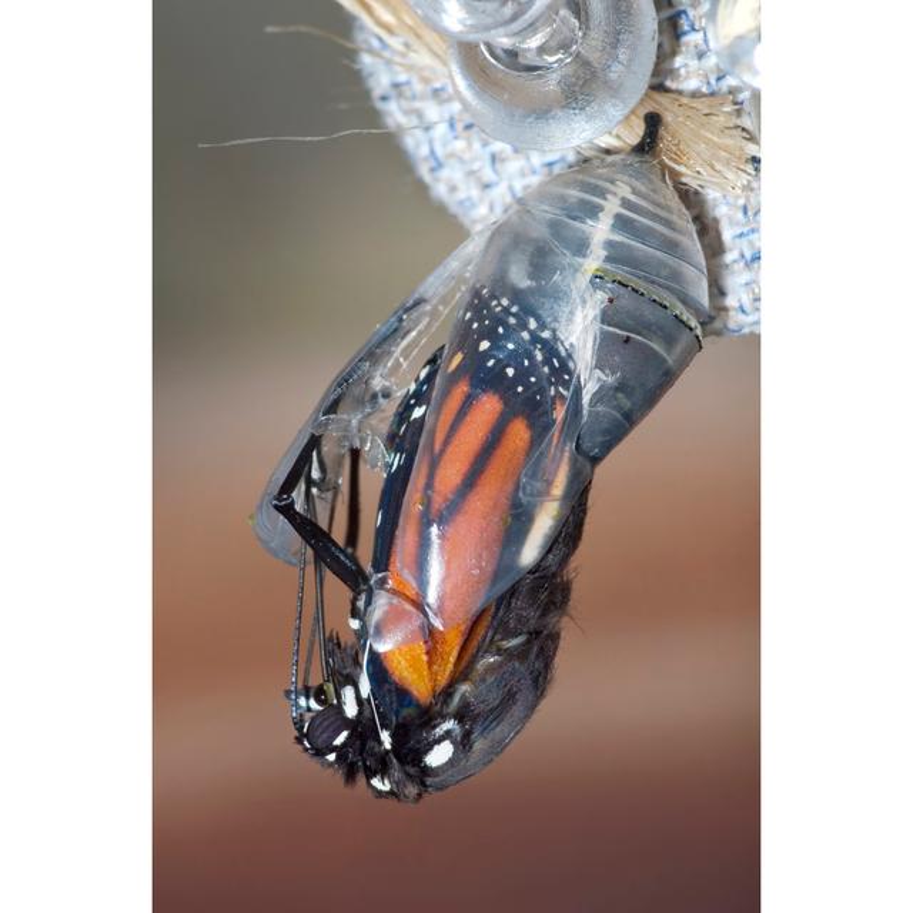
Report the depth value at the split pupal casing at pixel (532, 397). Answer in centimetres.
11.8 centimetres
I'd like to know the width of the monarch butterfly at pixel (478, 470). Answer in centimetres.
1.4 centimetres
How long is the split pupal casing at pixel (532, 397) at its longest point? Answer in centimetres.
3.0 centimetres
Along its longest axis, how long is the monarch butterfly at pixel (478, 470)? Answer in centimetres.
3.6 centimetres
